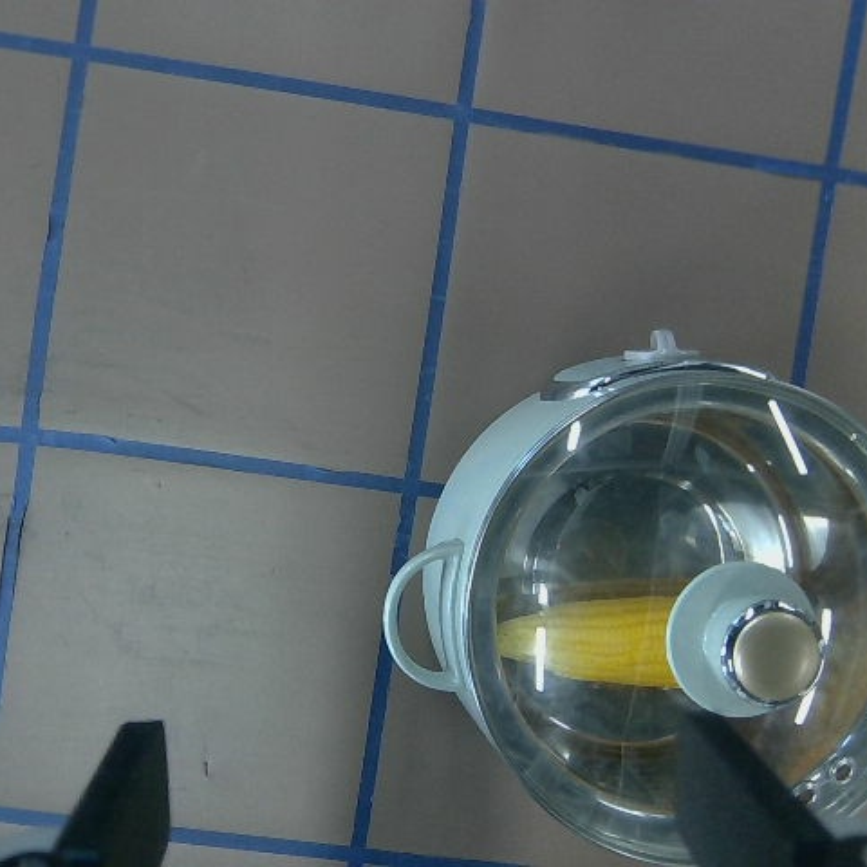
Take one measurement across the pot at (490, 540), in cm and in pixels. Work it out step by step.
True size ≈ 23.9 cm
Edges: (521, 777), (862, 426)
Size in pixels = √((862 − 521)² + (777 − 426)²) = 489 px
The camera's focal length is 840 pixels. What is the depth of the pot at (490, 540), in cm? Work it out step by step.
Distance = focal length × true size / size in pixels = 840 × 23.9 / 489 = 41.1 cm
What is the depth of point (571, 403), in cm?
41.4
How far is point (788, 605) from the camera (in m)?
0.350
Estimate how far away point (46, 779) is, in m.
0.525
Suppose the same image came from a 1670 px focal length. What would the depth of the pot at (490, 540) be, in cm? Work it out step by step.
Distance = focal length × true size / size in pixels = 1670 × 23.9 / 489 = 81.6 cm
